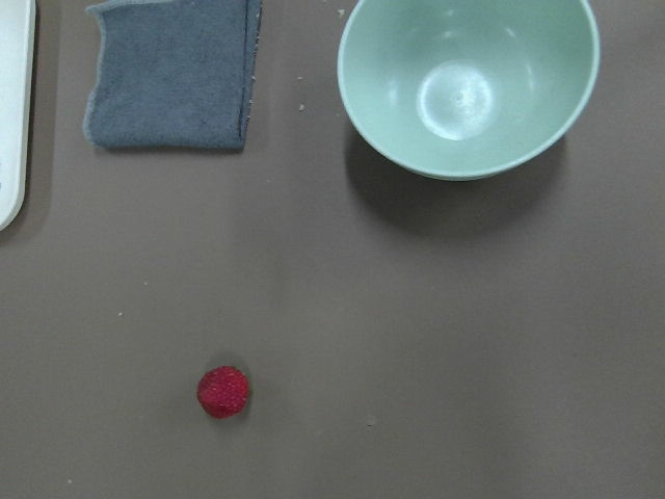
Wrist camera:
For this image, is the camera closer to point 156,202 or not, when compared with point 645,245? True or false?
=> False
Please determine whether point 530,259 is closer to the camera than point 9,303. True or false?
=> True
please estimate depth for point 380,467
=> Approximately 29.0 cm
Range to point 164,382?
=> Approximately 32.9 cm
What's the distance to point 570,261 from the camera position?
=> Approximately 28.2 cm
